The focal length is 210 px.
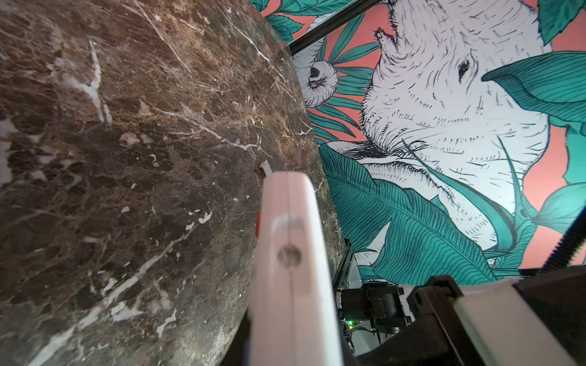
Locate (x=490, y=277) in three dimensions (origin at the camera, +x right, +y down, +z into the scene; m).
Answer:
(0.616, 0.285, 0.621)

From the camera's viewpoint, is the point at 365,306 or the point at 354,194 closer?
the point at 365,306

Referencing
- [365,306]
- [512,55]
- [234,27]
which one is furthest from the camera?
[512,55]

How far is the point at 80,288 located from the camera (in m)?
0.134

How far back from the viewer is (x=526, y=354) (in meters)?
0.072

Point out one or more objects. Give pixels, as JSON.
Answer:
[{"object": "remote", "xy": [291, 253]}, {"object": "red button", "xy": [257, 225]}]

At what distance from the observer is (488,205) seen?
0.610 meters

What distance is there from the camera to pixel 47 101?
5.63 inches

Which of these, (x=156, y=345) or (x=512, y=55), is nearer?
(x=156, y=345)

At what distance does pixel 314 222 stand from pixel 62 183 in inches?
6.92

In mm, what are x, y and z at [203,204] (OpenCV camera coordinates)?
(-96, 30, 238)

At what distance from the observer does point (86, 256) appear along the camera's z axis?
140 mm

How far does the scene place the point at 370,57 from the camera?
0.714 m

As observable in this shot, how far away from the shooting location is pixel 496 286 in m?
0.085

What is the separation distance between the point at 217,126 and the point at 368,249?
693 millimetres

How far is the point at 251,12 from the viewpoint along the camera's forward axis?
0.516 metres

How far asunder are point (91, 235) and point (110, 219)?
0.015 m

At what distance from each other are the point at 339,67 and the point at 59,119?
0.785 meters
